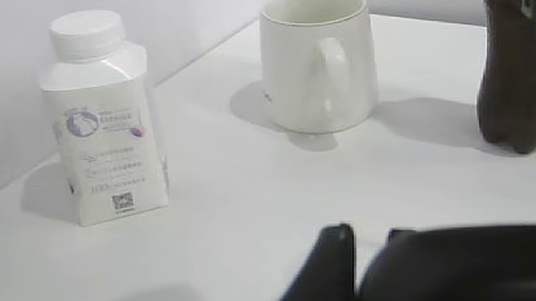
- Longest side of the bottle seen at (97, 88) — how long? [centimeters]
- Roughly 13.0 centimeters.
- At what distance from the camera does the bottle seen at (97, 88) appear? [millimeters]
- Roughly 370 millimeters.
